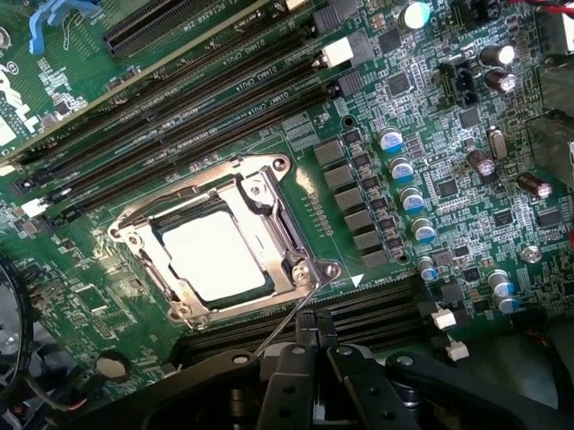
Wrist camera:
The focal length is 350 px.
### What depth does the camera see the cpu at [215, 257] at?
Roughly 165 mm.

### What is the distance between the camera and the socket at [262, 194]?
About 149 mm from the camera.

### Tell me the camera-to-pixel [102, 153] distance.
Its depth is about 157 mm.

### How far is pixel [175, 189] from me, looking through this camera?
Roughly 160 mm.

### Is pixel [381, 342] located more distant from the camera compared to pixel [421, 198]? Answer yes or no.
yes

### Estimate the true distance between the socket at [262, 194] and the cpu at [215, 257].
They're about 40 mm apart.

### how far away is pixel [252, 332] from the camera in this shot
190 mm from the camera.

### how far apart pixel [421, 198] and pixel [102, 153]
Around 138 mm, point to point.

